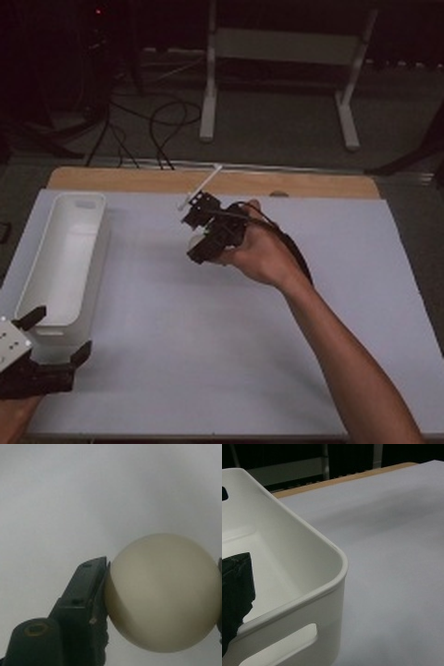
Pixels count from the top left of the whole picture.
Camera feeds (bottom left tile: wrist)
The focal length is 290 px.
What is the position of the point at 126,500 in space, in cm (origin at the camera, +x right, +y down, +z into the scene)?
(1.5, -4.8, 25.5)

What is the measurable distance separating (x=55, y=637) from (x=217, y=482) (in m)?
0.236

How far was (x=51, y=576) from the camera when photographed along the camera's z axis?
0.798 ft

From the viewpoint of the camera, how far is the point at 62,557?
0.246m

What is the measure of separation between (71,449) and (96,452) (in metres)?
0.023

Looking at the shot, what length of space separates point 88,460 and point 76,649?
8.54 inches

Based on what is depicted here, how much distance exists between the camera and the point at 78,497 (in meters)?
0.256

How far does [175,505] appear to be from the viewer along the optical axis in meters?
0.254

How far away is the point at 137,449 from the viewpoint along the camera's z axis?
26.5 cm

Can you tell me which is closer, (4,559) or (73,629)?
(73,629)

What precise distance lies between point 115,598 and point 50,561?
0.533ft

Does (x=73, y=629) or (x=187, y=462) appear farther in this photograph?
(x=187, y=462)

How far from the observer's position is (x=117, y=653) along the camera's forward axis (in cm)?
23.0

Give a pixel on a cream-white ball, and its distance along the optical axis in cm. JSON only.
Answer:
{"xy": [162, 591], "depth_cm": 8.6}

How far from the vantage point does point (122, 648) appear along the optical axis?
231 mm

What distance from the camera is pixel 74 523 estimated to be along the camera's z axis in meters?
0.252

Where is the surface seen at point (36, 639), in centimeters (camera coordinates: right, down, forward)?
(-1.7, 2.0, 6.7)

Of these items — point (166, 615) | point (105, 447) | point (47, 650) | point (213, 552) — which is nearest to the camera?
point (47, 650)
